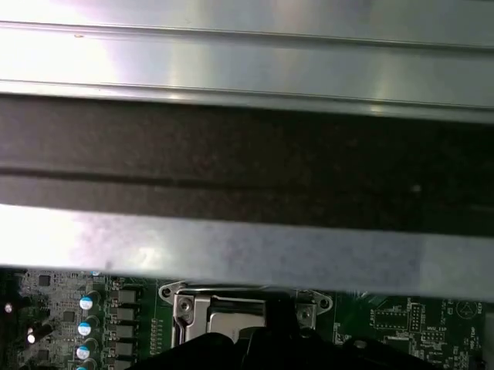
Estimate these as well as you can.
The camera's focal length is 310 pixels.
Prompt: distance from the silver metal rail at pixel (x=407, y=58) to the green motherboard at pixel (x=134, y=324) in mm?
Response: About 238 millimetres apart.

